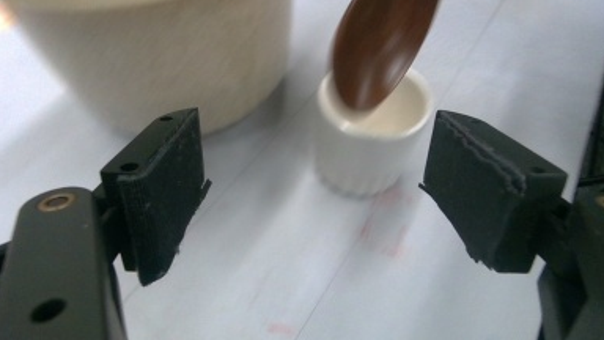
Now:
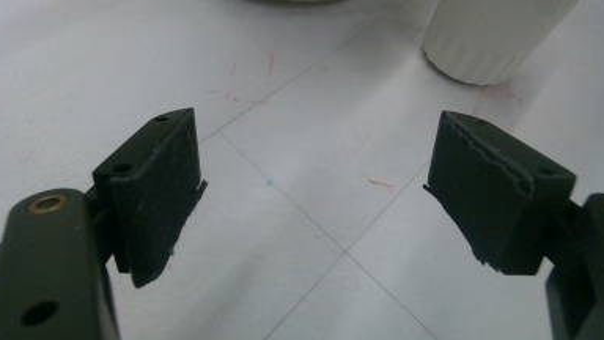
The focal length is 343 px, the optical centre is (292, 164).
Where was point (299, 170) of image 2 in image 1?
[204, 328]
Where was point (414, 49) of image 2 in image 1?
[309, 163]
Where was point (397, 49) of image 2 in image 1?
[293, 166]
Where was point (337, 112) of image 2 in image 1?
[238, 252]
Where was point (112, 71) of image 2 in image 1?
hidden
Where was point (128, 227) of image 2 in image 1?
on the gripper
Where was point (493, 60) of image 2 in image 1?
[370, 181]
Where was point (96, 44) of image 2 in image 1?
[4, 222]
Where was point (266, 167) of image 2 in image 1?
[173, 332]
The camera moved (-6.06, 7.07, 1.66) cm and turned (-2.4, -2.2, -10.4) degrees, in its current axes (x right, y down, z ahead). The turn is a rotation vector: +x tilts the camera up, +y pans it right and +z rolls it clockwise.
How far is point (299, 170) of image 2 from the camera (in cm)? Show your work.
Same point in image 1: (204, 328)
Lens distortion: small
Without the rotation = (204, 328) rotated by (2.4, 2.2, 10.4) degrees = (193, 292)
Shift in y = 292 - 170 = 122 px
Pixels from centre = 292 - 164 = 128 px
Depth = (focal length * move down - pixels from centre * move ahead) / shift = (343 * 7.07 - 128 * 1.66) / 122 = (2425.01 - 212.48) / 122 = 2212.53 / 122 = 18.1 cm
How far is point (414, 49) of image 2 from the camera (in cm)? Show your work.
Same point in image 1: (309, 163)
Lens distortion: small
Without the rotation = (309, 163) rotated by (2.4, 2.2, 10.4) degrees = (323, 153)
Shift in y = 153 - 49 = 104 px
Pixels from centre = 153 - 164 = -11 px
Depth = (focal length * move down - pixels from centre * move ahead) / shift = (343 * 7.07 - (-11) * 1.66) / 104 = (2425.01 - (-18.26)) / 104 = 2443.27 / 104 = 23.5 cm
